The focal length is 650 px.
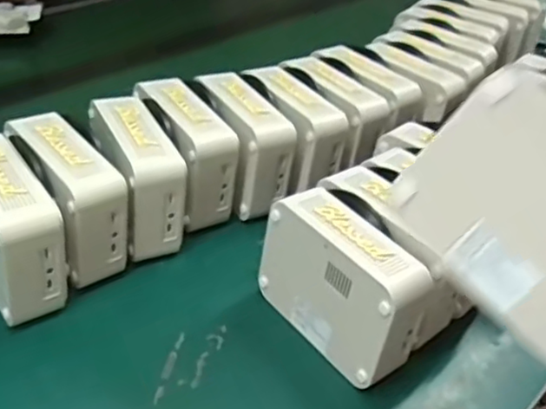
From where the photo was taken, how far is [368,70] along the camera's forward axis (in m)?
0.677

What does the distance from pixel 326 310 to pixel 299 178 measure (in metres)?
0.164

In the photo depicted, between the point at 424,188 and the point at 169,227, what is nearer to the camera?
the point at 424,188

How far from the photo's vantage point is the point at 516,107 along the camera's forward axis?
0.309 metres

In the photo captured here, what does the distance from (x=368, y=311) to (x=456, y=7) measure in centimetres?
56.7

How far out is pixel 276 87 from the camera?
61.9 cm

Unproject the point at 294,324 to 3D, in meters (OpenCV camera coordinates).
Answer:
(0.017, 0.093, 0.509)

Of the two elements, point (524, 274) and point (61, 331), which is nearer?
point (524, 274)

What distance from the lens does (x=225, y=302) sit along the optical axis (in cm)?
52.6

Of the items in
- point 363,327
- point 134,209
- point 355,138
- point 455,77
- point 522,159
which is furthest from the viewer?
point 455,77

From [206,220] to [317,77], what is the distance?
185 mm

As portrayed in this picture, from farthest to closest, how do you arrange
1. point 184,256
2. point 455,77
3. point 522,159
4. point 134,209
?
1. point 455,77
2. point 184,256
3. point 134,209
4. point 522,159

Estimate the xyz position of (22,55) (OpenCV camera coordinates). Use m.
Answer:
(-0.351, -0.210, 0.904)

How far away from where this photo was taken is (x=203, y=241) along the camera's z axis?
22.78 inches

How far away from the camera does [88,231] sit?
48.2 cm

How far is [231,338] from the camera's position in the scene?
0.493 m

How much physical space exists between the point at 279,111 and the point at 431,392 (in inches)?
10.65

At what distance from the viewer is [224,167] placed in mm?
563

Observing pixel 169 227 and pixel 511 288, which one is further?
pixel 169 227

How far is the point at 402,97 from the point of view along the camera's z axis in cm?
65.3

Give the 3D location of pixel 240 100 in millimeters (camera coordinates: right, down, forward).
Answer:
(-30, -93, 588)

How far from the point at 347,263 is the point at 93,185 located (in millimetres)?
191

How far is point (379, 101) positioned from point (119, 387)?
36.0 centimetres
